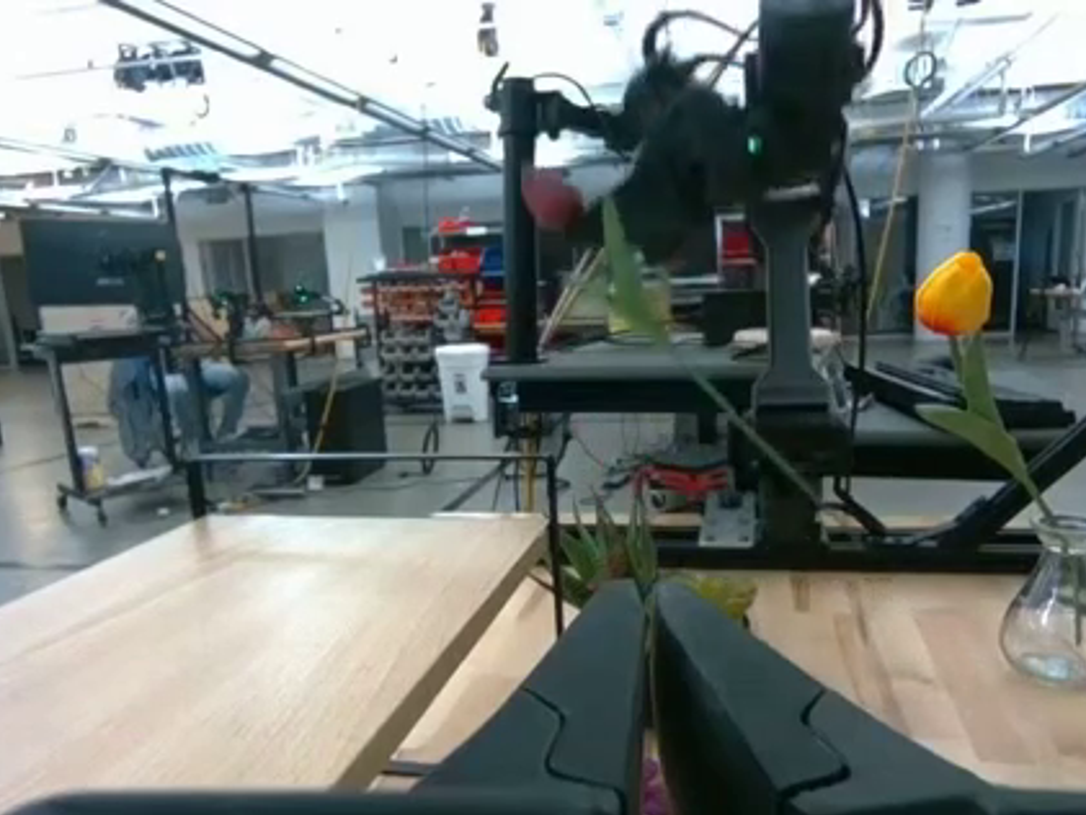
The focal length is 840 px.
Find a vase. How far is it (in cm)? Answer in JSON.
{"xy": [1058, 640], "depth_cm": 52.6}
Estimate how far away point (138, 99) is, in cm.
432.9
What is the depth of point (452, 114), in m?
4.319
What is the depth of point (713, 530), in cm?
82.0
